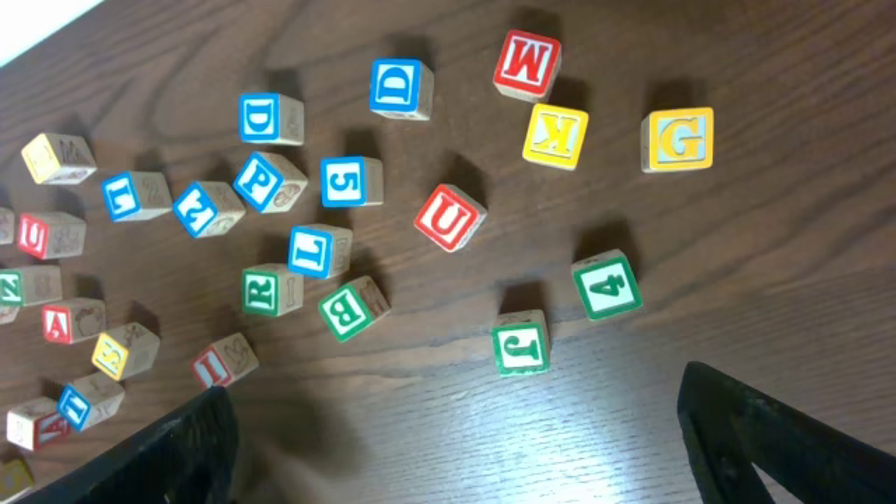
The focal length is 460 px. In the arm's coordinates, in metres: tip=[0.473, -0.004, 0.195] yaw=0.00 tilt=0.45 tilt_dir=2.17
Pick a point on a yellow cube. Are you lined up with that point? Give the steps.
Yellow cube: pixel (676, 130)
Going straight down, the gripper lands at: (528, 286)
Gap right in the image ~ 0.077 m
Gap up in the image ~ 0.088 m
Image right, in the arm's axes = (cos(yaw), sin(yaw)) = (cos(0.00), sin(0.00)) = (1.000, 0.000)
Image up, in the arm's axes = (-sin(yaw), cos(yaw)) = (0.000, 1.000)
Move = gap right * image right + gap up * image up = 0.077 * (1.000, 0.000) + 0.088 * (0.000, 1.000) = (0.077, 0.088) m
Target = tip + move = (0.473, -0.004) + (0.077, 0.088) = (0.550, 0.084) m
Length of the move = sqrt(0.077**2 + 0.088**2) = 0.117 m
Lined up (within 0.02 m)? 0.117 >= 0.02, so no
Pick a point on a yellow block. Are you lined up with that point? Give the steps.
Yellow block: pixel (109, 354)
Going straight down, the gripper lands at: (528, 286)
Gap right in the image ~ -0.319 m
Gap up in the image ~ -0.064 m
Image right, in the arm's axes = (cos(yaw), sin(yaw)) = (cos(0.00), sin(0.00)) = (1.000, 0.000)
Image up, in the arm's axes = (-sin(yaw), cos(yaw)) = (0.000, 1.000)
Move = gap right * image right + gap up * image up = -0.319 * (1.000, 0.000) + (-0.064) * (0.000, 1.000) = (-0.319, -0.064) m
Target = tip + move = (0.473, -0.004) + (-0.319, -0.064) = (0.154, -0.068) m
Length of the move = sqrt((-0.319)**2 + (-0.064)**2) = 0.325 m
Lined up (within 0.02 m)? 0.325 >= 0.02, so no
